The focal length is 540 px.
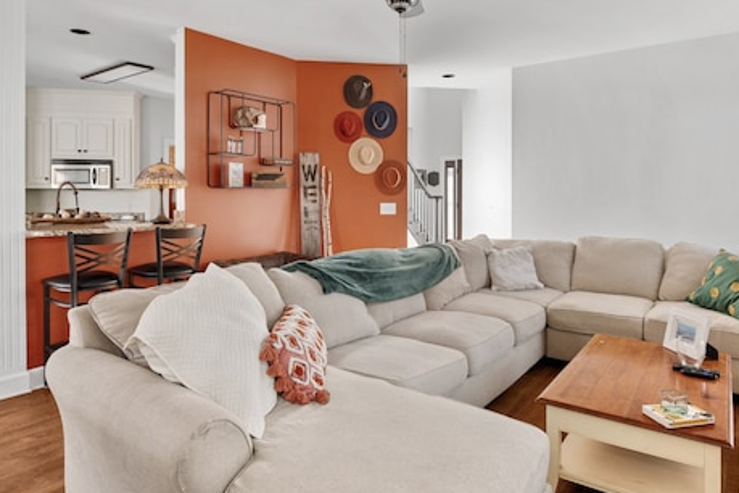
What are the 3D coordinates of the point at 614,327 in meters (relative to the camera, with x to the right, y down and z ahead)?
(1.65, 0.55, 3.59)

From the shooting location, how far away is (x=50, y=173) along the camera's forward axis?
6838 mm

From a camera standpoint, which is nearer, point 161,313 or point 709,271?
point 161,313

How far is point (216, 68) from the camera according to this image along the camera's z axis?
4.76 m

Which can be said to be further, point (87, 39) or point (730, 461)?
point (87, 39)

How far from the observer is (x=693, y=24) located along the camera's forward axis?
4304mm

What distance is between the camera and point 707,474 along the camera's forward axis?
1843mm

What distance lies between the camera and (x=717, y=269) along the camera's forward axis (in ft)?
11.9

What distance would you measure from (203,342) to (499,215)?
5.13 m

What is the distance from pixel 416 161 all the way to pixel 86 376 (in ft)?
28.1

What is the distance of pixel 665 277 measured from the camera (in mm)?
4037

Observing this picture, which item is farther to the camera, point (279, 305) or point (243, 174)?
point (243, 174)

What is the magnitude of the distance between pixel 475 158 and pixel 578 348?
352cm

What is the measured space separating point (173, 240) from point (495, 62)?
11.8 feet

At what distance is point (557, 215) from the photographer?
5624mm

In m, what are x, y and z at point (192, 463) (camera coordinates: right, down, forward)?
(-0.45, 0.55, 1.36)

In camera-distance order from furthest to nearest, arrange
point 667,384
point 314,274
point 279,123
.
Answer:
point 279,123
point 314,274
point 667,384

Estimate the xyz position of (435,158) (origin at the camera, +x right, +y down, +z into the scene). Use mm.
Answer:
(1196, -1580, 9704)

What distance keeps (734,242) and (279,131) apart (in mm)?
4292

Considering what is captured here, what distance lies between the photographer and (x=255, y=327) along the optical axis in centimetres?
192

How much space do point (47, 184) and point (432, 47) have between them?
200 inches

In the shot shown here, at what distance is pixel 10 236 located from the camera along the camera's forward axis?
3.41m

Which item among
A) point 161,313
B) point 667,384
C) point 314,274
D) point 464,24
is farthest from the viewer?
point 464,24
